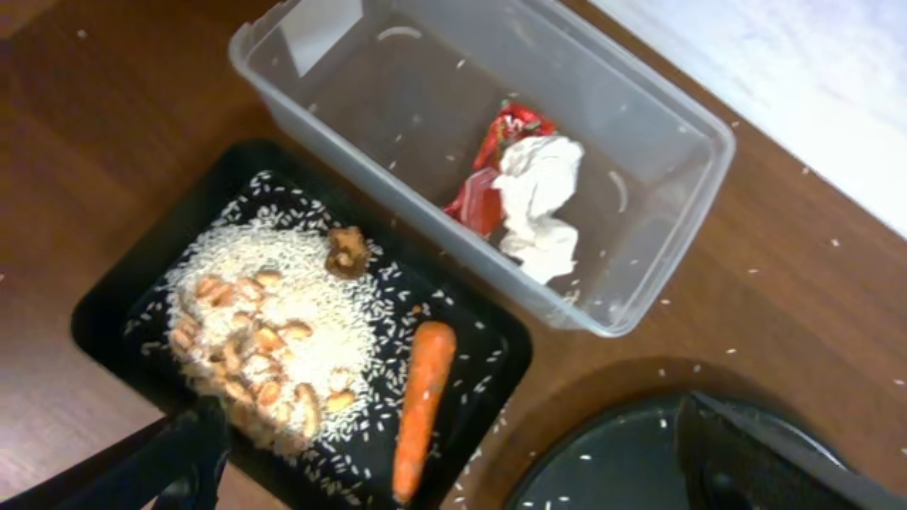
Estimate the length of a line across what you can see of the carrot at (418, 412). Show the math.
Physical size ~ 2.4 cm
Edge pixels: (402, 410), (436, 416)
Size in pixels = sqrt((436 - 402)**2 + (416 - 410)**2) = 35 px
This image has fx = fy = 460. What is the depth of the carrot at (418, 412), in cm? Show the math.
Depth = focal length * physical size / size in pixels = 460 * 2.4 / 35 = 31.5 cm
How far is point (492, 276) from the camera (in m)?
0.339
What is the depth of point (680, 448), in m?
0.094
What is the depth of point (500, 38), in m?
0.389
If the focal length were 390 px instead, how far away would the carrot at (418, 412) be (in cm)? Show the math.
Depth = focal length * physical size / size in pixels = 390 * 2.4 / 35 = 26.7 cm
